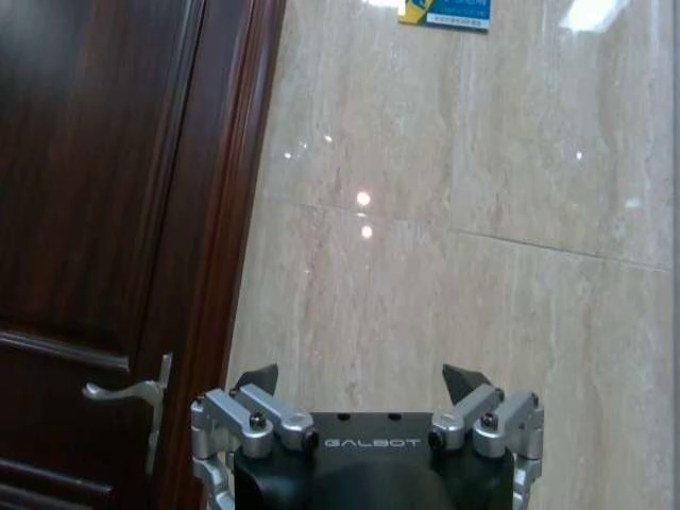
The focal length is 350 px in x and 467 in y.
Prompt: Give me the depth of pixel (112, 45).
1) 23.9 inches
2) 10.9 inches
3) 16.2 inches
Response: 1

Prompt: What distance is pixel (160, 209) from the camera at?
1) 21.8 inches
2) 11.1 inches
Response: 1

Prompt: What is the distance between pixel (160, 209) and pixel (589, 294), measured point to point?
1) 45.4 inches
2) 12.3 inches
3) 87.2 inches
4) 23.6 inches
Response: 4

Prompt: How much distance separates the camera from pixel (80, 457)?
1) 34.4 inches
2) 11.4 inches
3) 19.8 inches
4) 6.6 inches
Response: 3

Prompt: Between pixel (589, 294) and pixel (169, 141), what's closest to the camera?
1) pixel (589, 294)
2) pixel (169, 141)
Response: 1

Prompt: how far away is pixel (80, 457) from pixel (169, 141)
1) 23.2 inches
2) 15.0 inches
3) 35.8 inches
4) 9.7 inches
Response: 2

